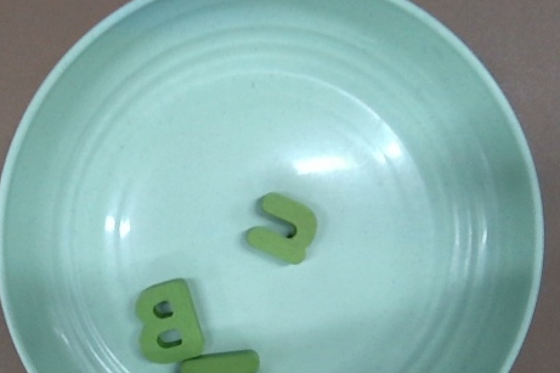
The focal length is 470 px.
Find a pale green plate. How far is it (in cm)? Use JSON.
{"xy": [49, 151], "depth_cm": 17.2}
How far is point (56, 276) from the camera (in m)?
0.181
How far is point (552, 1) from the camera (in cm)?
19.2
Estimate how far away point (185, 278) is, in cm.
19.0
